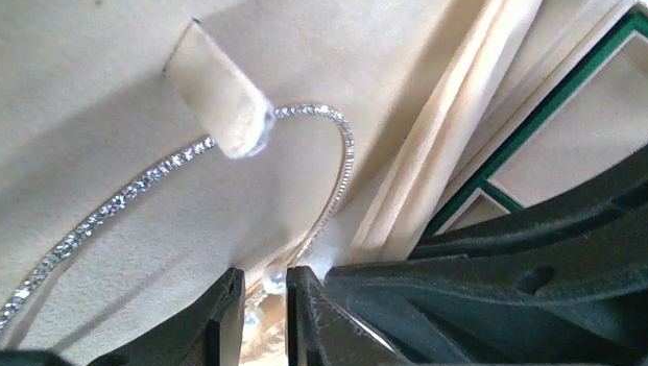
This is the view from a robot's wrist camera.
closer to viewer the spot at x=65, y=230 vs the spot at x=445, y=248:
the spot at x=65, y=230
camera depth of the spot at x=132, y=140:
9.0 centimetres
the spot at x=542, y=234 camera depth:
11.6 centimetres
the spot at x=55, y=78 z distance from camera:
7.2 centimetres
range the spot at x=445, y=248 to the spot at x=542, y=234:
3.2 centimetres
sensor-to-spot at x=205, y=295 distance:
11.0 centimetres
